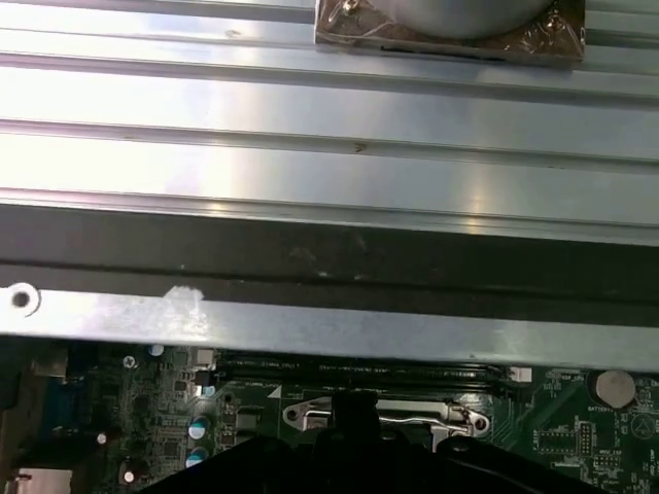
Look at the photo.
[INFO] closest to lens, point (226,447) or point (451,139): point (226,447)
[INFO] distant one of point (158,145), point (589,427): point (158,145)
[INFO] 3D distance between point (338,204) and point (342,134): 4.1 centimetres
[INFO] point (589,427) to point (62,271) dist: 24.2 centimetres
